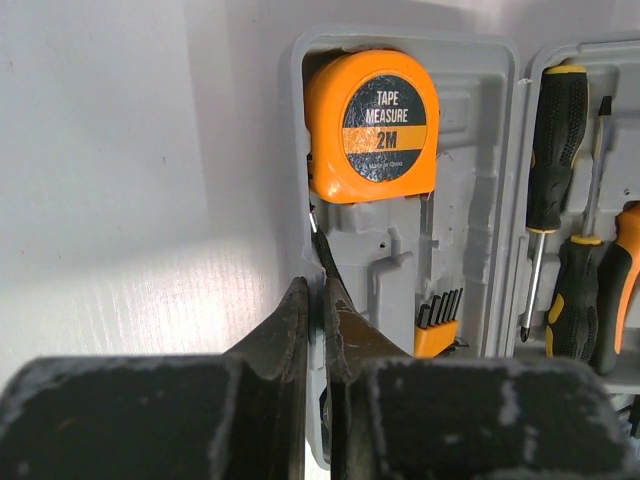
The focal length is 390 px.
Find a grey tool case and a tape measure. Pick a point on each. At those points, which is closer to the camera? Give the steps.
Grey tool case: pixel (405, 250), depth ≈ 19.0 cm
Tape measure: pixel (372, 110), depth ≈ 14.3 cm
Comparison: 14.3 < 19.0
Closer: tape measure
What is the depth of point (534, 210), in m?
0.209
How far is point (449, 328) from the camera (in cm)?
22.6
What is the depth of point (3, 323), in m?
0.146
